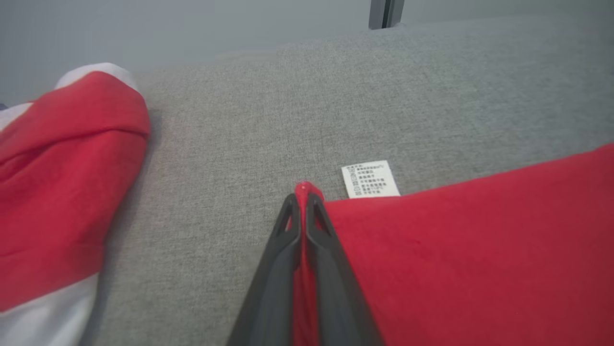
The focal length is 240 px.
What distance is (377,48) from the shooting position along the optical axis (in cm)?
21.1

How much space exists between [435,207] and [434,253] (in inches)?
0.93

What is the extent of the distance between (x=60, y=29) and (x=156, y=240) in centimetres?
61.7

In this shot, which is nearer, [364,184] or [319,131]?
[364,184]

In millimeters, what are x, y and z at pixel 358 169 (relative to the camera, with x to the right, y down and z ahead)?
(28, -8, 129)

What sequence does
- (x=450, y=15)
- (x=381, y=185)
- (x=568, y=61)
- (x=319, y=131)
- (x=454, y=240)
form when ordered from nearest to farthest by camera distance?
(x=454, y=240), (x=381, y=185), (x=319, y=131), (x=568, y=61), (x=450, y=15)

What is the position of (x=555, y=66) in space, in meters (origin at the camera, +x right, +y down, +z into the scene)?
(0.188, -0.090, 0.168)

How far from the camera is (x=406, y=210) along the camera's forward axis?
0.363 feet

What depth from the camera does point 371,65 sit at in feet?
0.62

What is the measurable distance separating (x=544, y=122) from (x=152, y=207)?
23.5 cm

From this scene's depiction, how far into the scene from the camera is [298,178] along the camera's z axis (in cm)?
13.1

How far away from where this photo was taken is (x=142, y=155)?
0.483 feet

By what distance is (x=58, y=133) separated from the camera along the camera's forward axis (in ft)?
0.38

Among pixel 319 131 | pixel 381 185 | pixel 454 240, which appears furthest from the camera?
pixel 319 131

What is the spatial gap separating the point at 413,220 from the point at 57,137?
182 mm

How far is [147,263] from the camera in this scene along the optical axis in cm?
11.3

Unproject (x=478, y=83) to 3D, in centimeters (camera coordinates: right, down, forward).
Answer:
(12.0, -7.2, 16.3)

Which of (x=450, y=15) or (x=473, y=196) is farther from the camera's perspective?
(x=450, y=15)

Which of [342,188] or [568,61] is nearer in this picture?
[342,188]

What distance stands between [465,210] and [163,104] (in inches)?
8.69

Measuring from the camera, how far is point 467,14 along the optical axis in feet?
1.57

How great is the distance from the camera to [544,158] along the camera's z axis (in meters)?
0.12

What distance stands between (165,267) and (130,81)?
0.430ft
